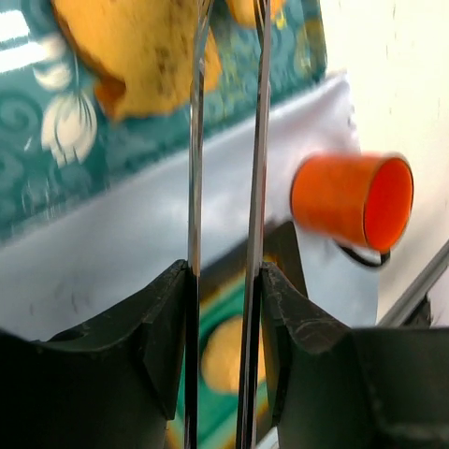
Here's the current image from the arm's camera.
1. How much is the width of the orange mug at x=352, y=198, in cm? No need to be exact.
11cm
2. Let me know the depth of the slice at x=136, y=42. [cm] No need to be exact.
21cm
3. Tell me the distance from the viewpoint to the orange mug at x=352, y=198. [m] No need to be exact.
0.31m
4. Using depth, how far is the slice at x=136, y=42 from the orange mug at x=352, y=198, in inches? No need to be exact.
8in
